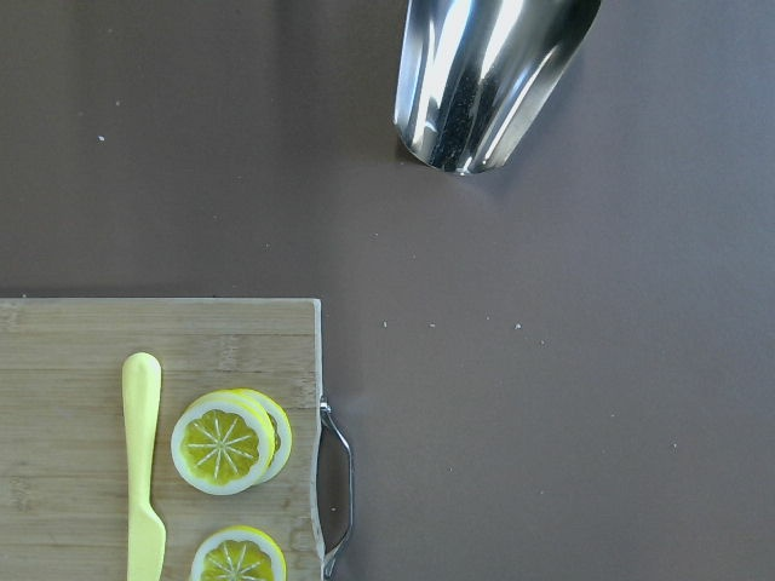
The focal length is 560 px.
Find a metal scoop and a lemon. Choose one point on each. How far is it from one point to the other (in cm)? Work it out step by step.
Metal scoop: at (482, 61), depth ≈ 30.8 cm
Lemon: at (240, 553), depth ≈ 33.7 cm
Offset across the image ≈ 31.8 cm
Depth offset = 33.7 - 30.8 = 2.9 cm
Total distance = √(offset across the image² + depth offset²) = √(31.8² + 2.9²) = 31.9 cm
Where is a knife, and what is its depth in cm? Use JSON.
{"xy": [141, 374], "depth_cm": 32.8}
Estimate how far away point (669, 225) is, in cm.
33.6
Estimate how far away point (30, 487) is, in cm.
34.6
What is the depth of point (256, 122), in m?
0.338
